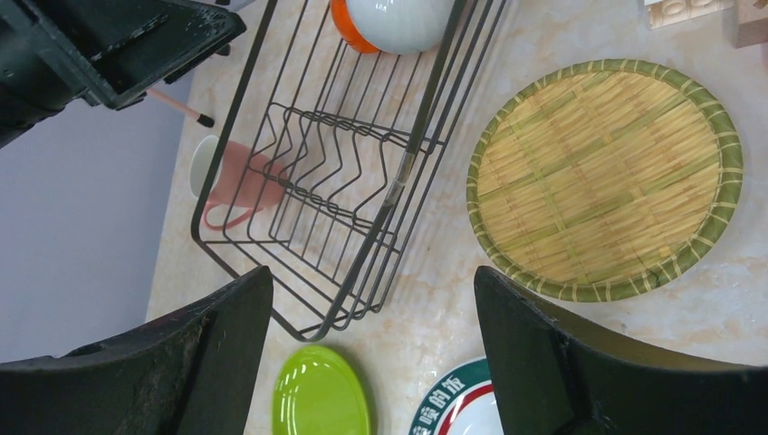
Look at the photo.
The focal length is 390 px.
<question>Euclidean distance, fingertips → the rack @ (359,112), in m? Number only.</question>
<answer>0.361</answer>
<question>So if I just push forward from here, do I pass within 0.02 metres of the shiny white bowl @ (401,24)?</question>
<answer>No.</answer>
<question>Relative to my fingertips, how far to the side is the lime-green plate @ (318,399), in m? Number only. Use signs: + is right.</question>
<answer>-0.068</answer>
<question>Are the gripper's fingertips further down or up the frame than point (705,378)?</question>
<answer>Up.</answer>
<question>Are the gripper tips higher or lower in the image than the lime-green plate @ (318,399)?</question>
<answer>Higher.</answer>
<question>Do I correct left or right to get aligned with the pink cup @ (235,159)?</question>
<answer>left</answer>
